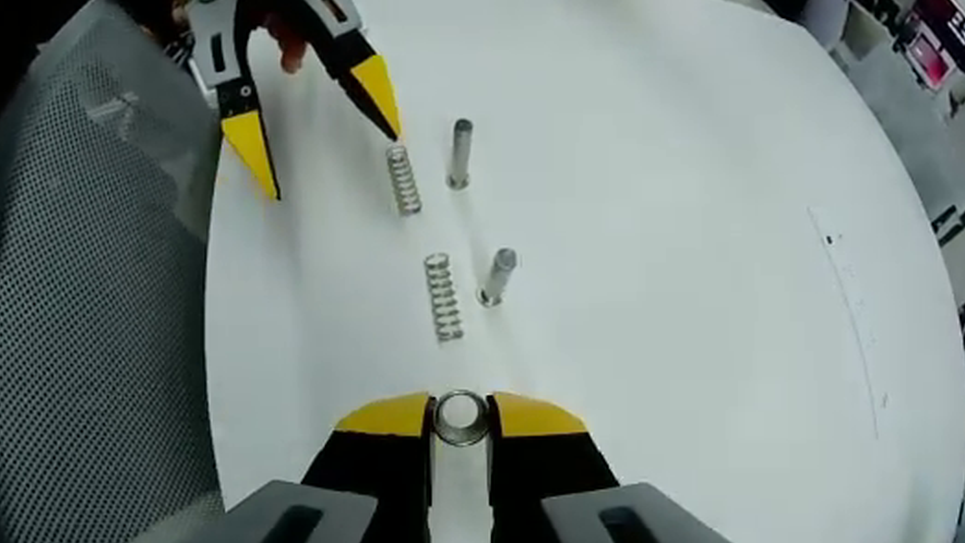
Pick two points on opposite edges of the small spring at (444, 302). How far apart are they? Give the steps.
Real size ≈ 5.6 cm
Edge pixels: (436, 253), (450, 339)
Size in the image = √((450 − 436)² + (339 − 253)²) = 87 px
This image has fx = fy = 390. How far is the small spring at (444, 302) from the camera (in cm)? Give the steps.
Distance = focal length × real size / size in the image = 390 × 5.6 / 87 = 25.1 cm
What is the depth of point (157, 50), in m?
0.234
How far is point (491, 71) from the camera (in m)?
0.345
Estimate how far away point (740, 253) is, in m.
0.265
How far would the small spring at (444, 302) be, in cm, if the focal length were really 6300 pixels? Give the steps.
Distance = focal length × real size / size in the image = 6300 × 5.6 / 87 = 405.5 cm
